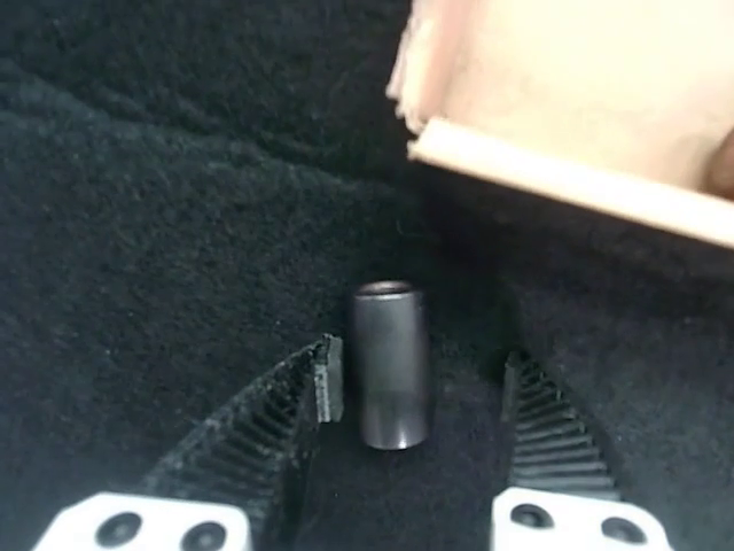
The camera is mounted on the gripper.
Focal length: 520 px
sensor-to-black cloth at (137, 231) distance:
0.136 metres.
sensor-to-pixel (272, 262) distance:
0.132 metres.
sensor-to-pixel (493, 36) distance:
0.115 metres.
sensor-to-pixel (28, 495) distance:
0.159 metres.
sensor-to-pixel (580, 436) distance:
0.096 metres.
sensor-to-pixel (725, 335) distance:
0.119 metres.
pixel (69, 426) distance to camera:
0.151 metres.
